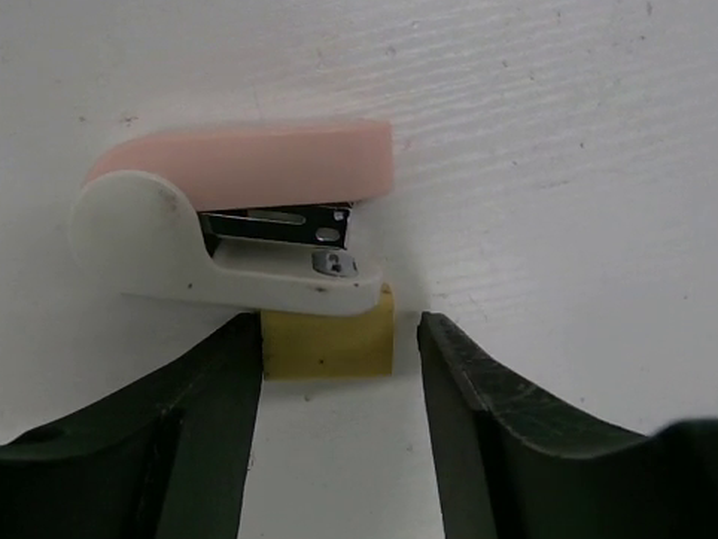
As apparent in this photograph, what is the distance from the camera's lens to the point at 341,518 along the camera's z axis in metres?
0.173

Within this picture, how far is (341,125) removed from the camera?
0.387 feet

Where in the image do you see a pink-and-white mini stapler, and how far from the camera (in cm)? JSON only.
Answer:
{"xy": [240, 206], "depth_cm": 11.8}

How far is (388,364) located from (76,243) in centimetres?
7.6

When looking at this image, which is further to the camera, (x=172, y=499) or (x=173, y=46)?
(x=173, y=46)

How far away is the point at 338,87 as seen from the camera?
0.438ft

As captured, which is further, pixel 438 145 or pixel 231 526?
pixel 438 145

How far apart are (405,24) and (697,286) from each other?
10.6 centimetres

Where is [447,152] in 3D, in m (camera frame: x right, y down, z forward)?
(0.022, -0.028, 0.141)

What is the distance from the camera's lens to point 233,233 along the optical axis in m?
0.123

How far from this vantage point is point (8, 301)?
0.469 feet

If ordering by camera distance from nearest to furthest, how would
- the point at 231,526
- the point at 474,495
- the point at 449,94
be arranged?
the point at 474,495, the point at 231,526, the point at 449,94

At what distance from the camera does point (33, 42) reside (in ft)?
0.410

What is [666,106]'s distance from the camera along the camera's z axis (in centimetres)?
14.2

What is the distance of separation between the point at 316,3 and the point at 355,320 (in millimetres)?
73

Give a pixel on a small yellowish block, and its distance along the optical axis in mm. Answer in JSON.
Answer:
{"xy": [325, 344], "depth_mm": 141}

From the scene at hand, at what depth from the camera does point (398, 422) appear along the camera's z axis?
0.164 m

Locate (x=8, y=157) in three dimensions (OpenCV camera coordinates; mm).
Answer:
(-80, -26, 132)

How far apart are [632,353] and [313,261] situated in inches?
3.86
